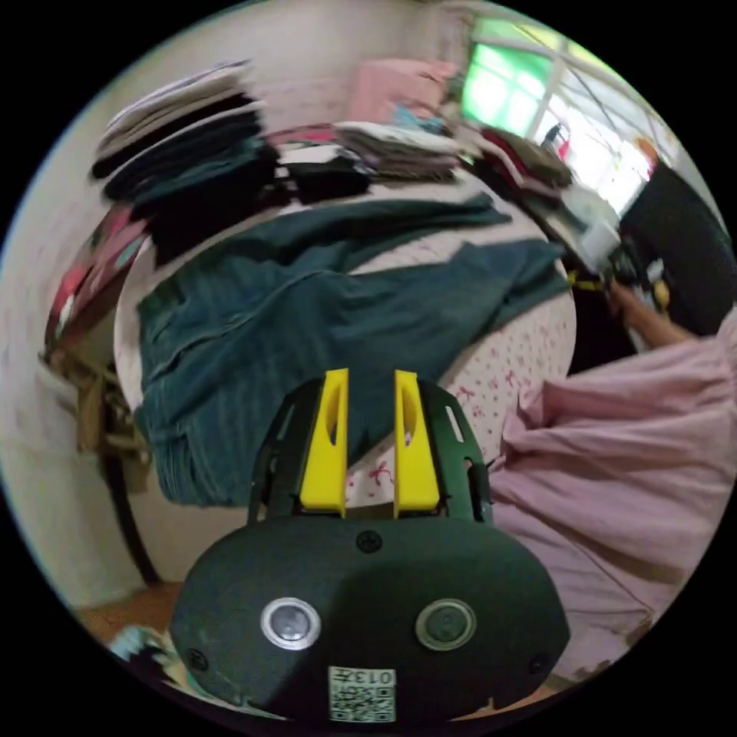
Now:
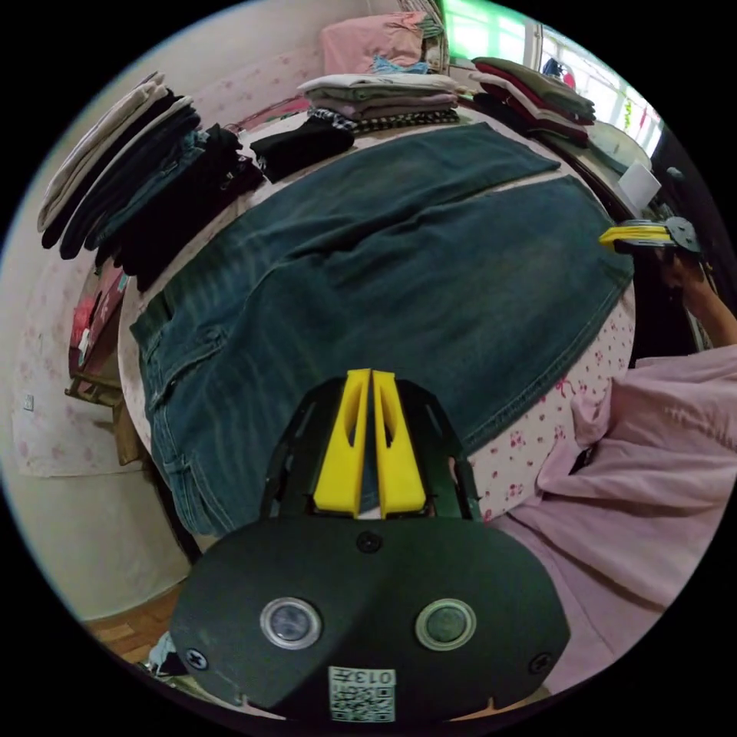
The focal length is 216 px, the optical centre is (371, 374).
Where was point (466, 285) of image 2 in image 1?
[436, 305]
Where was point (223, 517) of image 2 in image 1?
[211, 483]
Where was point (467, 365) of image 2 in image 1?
[436, 357]
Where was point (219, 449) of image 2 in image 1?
[222, 415]
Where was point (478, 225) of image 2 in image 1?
[447, 266]
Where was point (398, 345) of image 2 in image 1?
[387, 340]
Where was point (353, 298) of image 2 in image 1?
[355, 305]
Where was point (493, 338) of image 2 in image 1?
[455, 341]
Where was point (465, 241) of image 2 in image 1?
[437, 276]
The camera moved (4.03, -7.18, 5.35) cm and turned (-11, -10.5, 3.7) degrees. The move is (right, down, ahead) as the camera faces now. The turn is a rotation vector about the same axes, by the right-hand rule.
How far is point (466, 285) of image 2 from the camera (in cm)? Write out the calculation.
Match in image 1: (436, 305)
Lens distortion: too large to triangulate
Depth ~ 20.5 cm
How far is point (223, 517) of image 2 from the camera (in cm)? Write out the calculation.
Match in image 1: (211, 483)
Lens distortion: too large to triangulate
Depth ~ 18.6 cm
